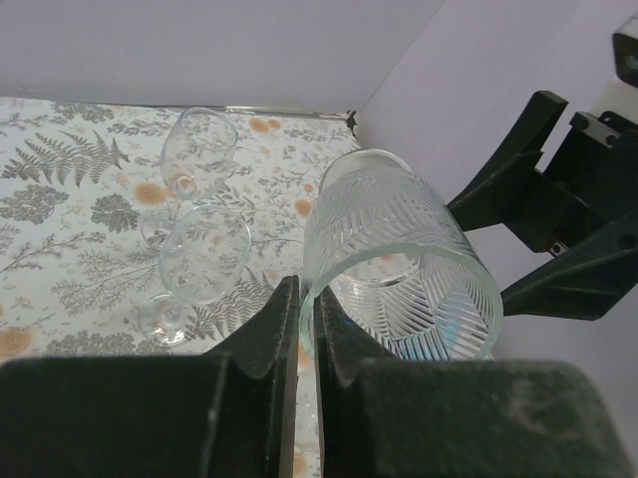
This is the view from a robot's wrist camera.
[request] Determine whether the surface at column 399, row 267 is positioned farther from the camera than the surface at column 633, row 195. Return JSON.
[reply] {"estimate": false}
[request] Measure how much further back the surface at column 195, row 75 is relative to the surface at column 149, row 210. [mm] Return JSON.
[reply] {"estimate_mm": 127}
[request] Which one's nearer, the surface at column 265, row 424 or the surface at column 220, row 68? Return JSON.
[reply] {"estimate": "surface at column 265, row 424"}
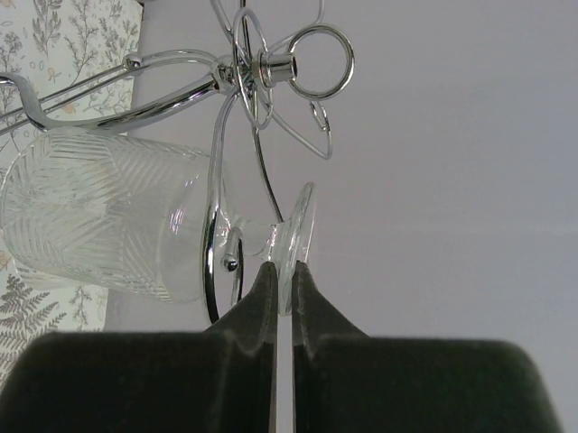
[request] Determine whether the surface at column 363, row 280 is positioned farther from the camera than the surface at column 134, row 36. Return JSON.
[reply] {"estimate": false}
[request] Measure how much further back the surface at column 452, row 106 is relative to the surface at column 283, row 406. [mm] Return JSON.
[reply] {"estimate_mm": 337}
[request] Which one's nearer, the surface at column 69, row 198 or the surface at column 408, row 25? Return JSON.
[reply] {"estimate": "surface at column 69, row 198"}
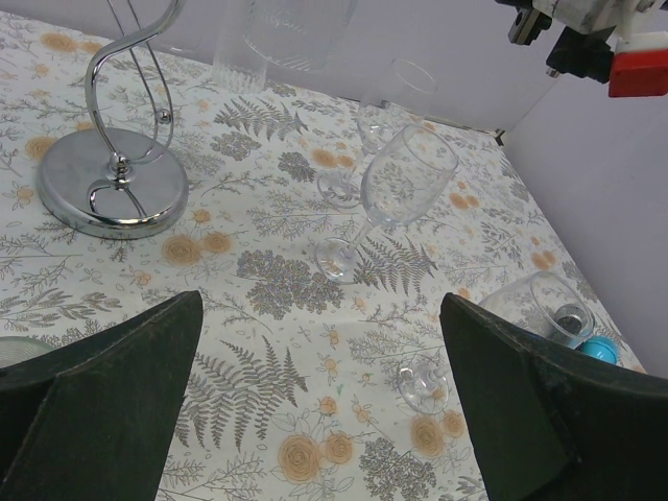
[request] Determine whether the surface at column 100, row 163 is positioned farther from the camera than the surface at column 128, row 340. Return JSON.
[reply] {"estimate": true}
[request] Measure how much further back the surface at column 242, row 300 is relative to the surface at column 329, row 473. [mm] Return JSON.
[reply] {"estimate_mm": 65}
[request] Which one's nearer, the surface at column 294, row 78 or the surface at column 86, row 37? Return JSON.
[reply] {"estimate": "surface at column 86, row 37"}
